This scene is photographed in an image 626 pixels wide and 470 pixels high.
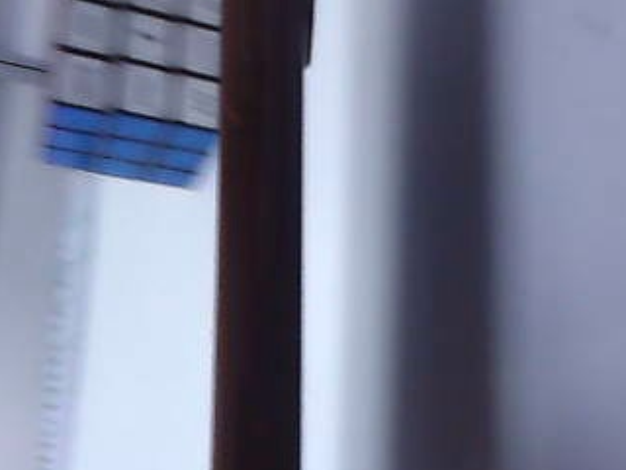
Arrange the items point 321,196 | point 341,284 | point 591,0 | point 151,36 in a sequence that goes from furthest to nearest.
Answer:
point 151,36 > point 321,196 > point 341,284 > point 591,0

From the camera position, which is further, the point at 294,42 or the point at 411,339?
the point at 411,339

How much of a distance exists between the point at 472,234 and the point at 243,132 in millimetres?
64

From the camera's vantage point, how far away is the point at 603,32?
113 millimetres

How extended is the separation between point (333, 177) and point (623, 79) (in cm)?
10.4

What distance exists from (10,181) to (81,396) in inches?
13.24

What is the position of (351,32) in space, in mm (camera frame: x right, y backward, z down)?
(9, -207, -46)

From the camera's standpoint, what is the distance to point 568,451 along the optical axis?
0.354ft

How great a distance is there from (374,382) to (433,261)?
0.096 ft

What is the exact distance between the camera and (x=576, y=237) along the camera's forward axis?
113mm

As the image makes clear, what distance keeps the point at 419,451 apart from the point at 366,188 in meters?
0.060

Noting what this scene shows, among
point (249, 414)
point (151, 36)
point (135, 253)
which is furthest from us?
point (135, 253)

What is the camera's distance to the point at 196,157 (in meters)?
0.323

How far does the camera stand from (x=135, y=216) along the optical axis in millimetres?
497

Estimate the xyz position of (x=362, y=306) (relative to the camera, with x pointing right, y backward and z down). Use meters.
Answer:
(0.010, -0.179, 0.014)

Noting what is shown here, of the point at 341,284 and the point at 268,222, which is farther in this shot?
the point at 341,284

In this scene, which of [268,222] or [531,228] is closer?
[268,222]

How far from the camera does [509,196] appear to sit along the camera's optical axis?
130 millimetres

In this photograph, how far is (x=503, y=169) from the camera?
0.436 feet

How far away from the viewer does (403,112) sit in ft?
0.566

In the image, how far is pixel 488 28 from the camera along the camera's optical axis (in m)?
0.144

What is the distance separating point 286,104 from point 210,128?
0.724 ft

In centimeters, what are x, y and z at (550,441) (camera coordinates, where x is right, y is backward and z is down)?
(3.0, -11.2, 2.6)
